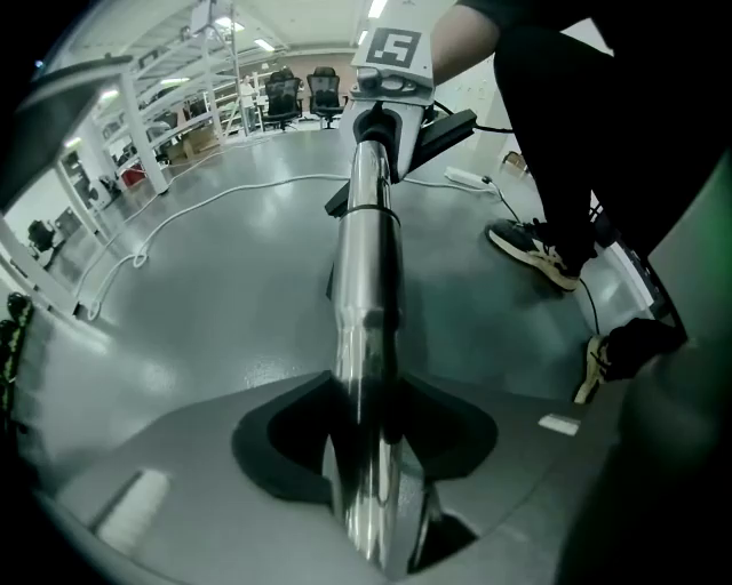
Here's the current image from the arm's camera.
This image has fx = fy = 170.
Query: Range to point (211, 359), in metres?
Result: approx. 0.174m
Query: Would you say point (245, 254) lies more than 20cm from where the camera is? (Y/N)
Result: Y
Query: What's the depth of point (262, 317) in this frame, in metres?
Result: approx. 0.219m
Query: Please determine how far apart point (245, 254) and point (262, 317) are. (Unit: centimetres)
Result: approx. 15.0cm
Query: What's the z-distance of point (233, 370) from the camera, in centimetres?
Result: approx. 17.3cm
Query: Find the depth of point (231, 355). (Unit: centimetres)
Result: approx. 18.2cm
